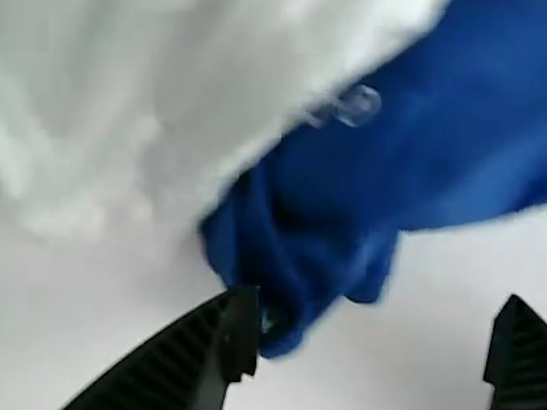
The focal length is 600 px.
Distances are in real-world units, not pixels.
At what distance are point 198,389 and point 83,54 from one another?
15.4 centimetres

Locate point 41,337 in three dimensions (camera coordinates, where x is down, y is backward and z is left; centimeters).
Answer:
(5.8, -25.9, 10.0)

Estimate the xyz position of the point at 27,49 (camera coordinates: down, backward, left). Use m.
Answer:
(-0.058, -0.229, 0.093)

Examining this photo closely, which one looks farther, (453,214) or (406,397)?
(406,397)

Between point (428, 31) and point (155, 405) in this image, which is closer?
point (155, 405)

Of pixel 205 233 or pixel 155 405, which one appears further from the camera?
pixel 205 233

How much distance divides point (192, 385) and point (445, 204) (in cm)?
8.4

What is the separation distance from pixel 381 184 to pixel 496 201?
3.0cm

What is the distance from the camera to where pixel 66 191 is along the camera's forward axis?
0.240 metres

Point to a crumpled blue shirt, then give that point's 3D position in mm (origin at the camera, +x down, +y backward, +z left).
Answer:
[494, 131], at (-18, -146, -54)

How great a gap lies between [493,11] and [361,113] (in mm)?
40

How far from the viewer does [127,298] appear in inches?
9.78

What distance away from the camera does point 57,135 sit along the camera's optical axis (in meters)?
0.235

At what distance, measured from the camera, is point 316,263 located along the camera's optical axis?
17.4 cm

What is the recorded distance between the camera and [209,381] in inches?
4.20

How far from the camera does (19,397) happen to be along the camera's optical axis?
26.9cm

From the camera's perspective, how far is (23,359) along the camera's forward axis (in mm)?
263

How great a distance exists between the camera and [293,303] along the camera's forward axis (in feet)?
0.571
